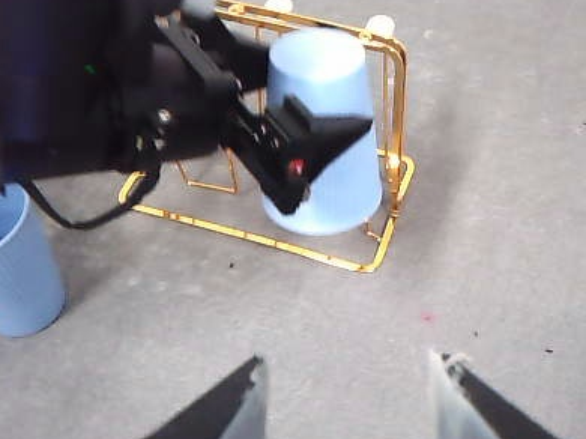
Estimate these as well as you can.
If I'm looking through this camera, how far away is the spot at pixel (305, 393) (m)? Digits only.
0.462
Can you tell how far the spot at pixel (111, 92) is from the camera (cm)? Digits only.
31.5
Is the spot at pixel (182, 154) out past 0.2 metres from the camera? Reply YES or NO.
YES
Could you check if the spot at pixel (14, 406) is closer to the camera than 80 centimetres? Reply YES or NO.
YES
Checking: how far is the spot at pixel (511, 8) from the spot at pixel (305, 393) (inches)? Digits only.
18.8
